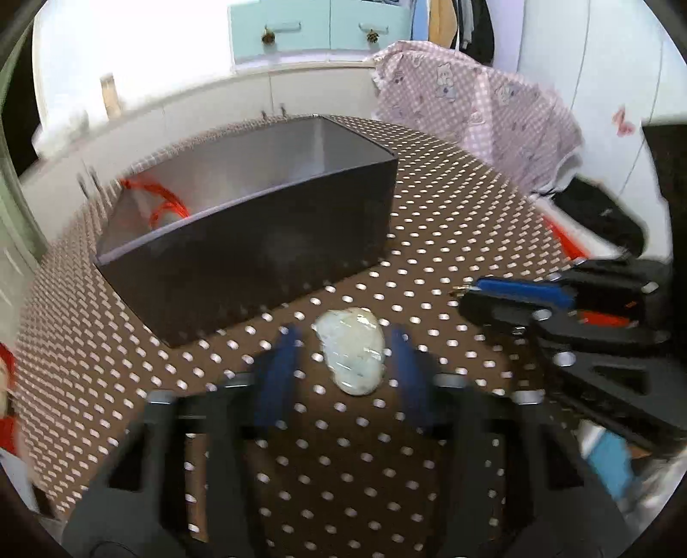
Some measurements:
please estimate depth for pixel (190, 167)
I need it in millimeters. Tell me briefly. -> The estimated depth of pixel (190, 167) from the camera is 146 millimeters.
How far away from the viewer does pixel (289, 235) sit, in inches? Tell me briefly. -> Along the camera's viewing axis, pixel (289, 235) is 4 inches out.
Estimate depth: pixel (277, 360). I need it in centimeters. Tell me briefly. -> Measured from the camera, pixel (277, 360) is 9 centimeters away.
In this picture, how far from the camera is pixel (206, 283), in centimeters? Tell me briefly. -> From the lens, pixel (206, 283) is about 11 centimeters away.
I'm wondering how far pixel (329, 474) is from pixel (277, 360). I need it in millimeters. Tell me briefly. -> The vector from pixel (277, 360) to pixel (329, 474) has a length of 52 millimeters.
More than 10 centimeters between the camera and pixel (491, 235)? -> Yes
